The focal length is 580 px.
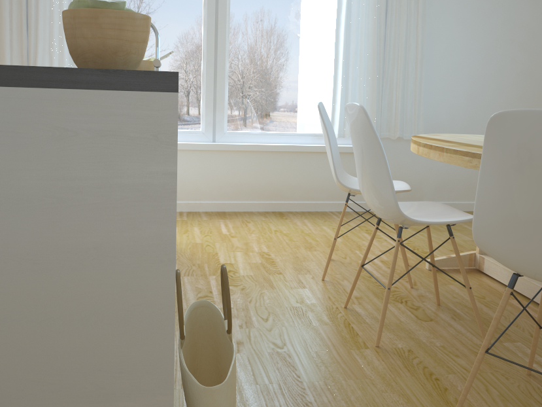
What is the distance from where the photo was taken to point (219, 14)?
4.42 meters

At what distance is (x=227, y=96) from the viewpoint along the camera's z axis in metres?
4.57

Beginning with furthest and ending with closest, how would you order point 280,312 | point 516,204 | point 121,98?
1. point 280,312
2. point 516,204
3. point 121,98

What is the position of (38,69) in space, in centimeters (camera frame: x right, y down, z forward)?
(-43, -25, 105)

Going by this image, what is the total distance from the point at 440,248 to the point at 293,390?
2111 mm

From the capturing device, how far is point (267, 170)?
4652mm

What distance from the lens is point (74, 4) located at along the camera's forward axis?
51.7 inches

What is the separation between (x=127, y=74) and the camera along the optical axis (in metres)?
1.08

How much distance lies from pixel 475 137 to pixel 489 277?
764 millimetres

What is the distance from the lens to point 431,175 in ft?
16.1

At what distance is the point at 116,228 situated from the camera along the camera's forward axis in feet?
3.71

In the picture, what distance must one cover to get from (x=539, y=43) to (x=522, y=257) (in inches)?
156

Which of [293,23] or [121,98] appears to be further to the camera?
[293,23]

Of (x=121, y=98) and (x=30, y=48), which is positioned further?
(x=30, y=48)

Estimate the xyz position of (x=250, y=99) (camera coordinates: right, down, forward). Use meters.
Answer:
(-0.16, -0.84, 4.62)

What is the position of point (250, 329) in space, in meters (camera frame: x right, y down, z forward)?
(-0.08, 0.49, 2.32)

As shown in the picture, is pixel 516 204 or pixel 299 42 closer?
pixel 516 204

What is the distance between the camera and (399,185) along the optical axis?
10.2ft

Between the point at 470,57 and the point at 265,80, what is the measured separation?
5.70 feet

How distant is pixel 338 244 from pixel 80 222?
2.72m

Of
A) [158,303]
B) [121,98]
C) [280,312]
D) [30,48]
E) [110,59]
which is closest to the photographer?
[121,98]

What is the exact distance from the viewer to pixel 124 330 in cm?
117

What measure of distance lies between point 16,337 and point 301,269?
6.95 ft
